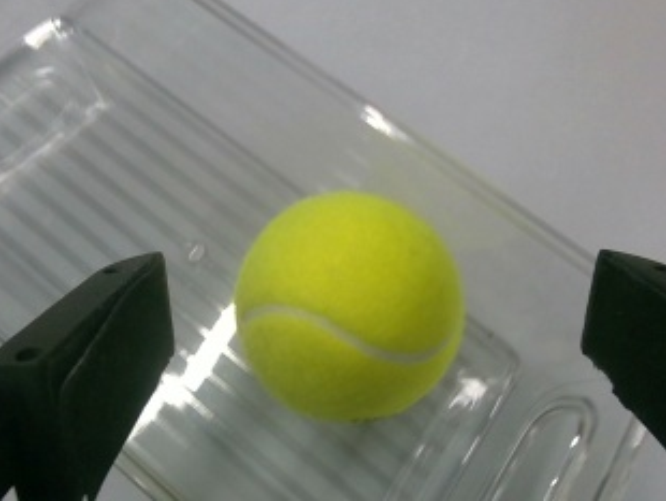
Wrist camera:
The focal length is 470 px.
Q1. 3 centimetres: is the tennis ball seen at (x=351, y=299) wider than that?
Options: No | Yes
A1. Yes

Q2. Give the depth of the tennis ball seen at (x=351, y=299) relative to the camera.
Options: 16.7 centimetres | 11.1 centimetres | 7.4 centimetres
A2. 11.1 centimetres

